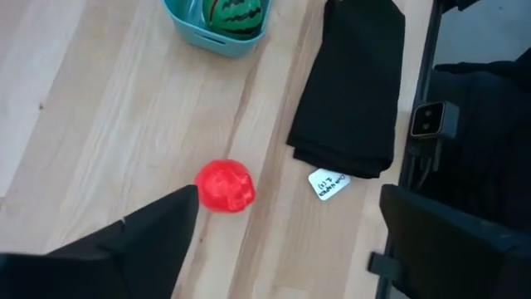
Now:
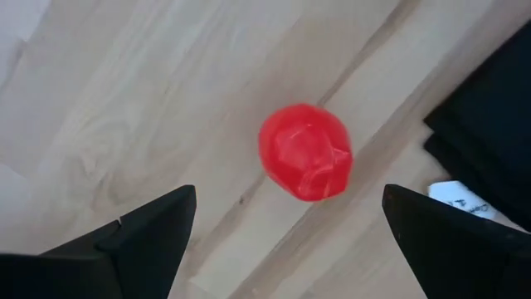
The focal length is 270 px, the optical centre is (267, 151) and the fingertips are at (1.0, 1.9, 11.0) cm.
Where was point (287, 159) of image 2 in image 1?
[215, 193]
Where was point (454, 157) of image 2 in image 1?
[312, 156]
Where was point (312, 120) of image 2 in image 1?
[221, 167]
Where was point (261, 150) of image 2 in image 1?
[199, 197]
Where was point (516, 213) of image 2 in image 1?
[356, 172]
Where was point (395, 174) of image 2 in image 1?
[287, 179]
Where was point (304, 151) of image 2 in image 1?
[222, 185]
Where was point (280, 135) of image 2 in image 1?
[206, 183]
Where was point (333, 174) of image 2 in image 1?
[244, 190]
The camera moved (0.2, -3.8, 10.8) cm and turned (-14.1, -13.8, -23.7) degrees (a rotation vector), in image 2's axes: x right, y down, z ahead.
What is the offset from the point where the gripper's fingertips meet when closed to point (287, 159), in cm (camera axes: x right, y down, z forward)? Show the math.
Same point in image 1: (215, 193)
Lens distortion: small
Corrected for the turn = (215, 193) rotated by (14.1, 13.8, 23.7) degrees = (281, 117)
Parallax in y = 117 - 159 = -42 px
Pixels from centre = 117 - 151 = -34 px
Depth = (focal length · move down - pixels from centre · move ahead) / parallax = (270 · (-3.8) - (-34) · 10.8) / (-42) = (-1026 - (-367.2)) / (-42) = -658.8 / (-42) = 15.7 cm
Right of the camera = (x - centre x) · depth / focal length = (287 - 267) · 15.7 / 270 = 1.2 cm
Down from the camera = (y - centre y) · depth / focal length = (159 - 151) · 15.7 / 270 = 0.5 cm
Offset = (right, down, depth) - fingertips = (1.2, 0.5, 15.7) - (1.0, 1.9, 11.0) = (0.2, -1.4, 4.7) cm
Is that point where the fingertips would close? no
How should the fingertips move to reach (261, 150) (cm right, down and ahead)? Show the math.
Same point in image 1: (199, 197)
Lens distortion: small
Corrected for the turn = (199, 197) rotated by (14.1, 13.8, 23.7) degrees = (265, 114)
Parallax in y = 114 - 150 = -36 px
Pixels from centre = 114 - 151 = -37 px
Depth = (focal length · move down - pixels from centre · move ahead) / parallax = (270 · (-3.8) - (-37) · 10.8) / (-36) = (-1026 - (-399.6)) / (-36) = -626.4 / (-36) = 17.4 cm
Right of the camera = (x - centre x) · depth / focal length = (261 - 267) · 17.4 / 270 = -0.4 cm
Down from the camera = (y - centre y) · depth / focal length = (150 - 151) · 17.4 / 270 = -0.1 cm
Offset = (right, down, depth) - fingertips = (-0.4, -0.1, 17.4) - (1.0, 1.9, 11.0) = (-1.4, -2.0, 6.4) cm
Is that point where the fingertips would close? no
